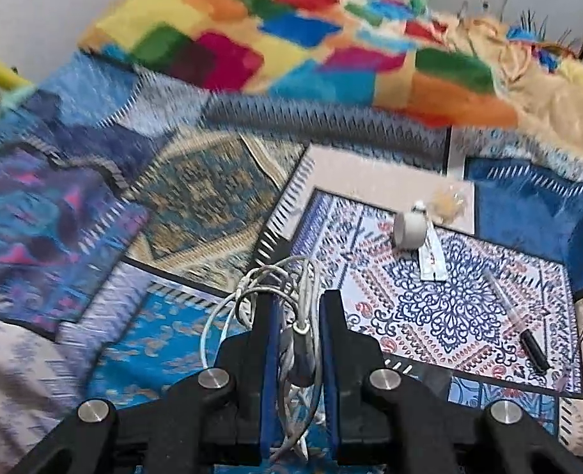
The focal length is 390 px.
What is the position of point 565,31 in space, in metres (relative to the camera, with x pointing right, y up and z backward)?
(1.646, 1.197, -1.681)

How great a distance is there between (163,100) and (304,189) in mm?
359

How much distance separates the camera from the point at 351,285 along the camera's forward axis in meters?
0.361

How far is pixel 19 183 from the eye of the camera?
0.375 meters

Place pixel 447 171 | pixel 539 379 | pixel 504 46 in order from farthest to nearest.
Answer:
pixel 504 46 → pixel 447 171 → pixel 539 379

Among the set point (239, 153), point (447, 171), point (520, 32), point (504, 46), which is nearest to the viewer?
point (239, 153)

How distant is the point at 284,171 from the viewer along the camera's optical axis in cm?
46.0

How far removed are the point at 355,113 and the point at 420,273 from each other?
28.7 cm

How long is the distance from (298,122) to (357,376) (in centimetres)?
53.6

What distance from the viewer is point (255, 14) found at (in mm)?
742

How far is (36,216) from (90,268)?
0.277ft

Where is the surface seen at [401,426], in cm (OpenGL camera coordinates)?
(2.1, -3.7, -6.8)

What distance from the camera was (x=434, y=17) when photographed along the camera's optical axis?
3.436ft

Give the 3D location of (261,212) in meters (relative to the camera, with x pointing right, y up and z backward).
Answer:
(-0.032, 0.026, -0.415)

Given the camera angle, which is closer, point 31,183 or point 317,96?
point 31,183

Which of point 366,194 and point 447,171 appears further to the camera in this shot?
point 447,171

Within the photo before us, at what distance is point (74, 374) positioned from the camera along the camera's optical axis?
0.277 meters

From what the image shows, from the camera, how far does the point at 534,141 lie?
0.511 meters

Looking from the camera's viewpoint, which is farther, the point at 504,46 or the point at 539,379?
the point at 504,46

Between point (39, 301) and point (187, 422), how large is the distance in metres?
0.314

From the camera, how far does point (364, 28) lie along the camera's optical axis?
0.802m

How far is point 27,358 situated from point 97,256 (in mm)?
130

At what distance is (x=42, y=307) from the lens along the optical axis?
0.977 feet
